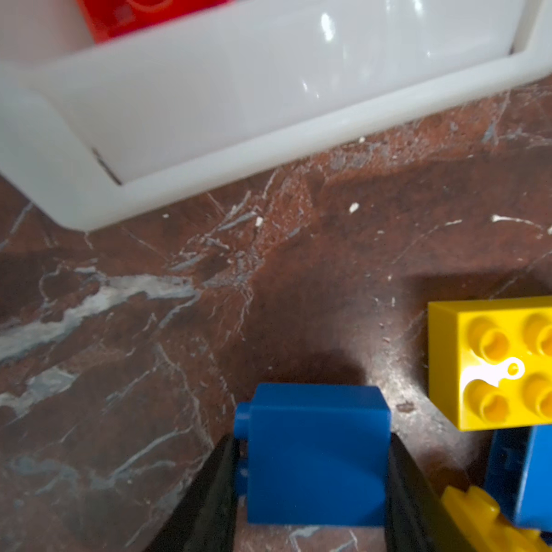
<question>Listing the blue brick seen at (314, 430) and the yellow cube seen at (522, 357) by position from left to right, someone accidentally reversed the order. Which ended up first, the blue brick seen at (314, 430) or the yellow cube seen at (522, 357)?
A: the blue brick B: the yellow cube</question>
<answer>B</answer>
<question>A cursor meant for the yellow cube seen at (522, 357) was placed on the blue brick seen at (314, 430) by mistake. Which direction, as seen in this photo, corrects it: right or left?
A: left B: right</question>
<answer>B</answer>
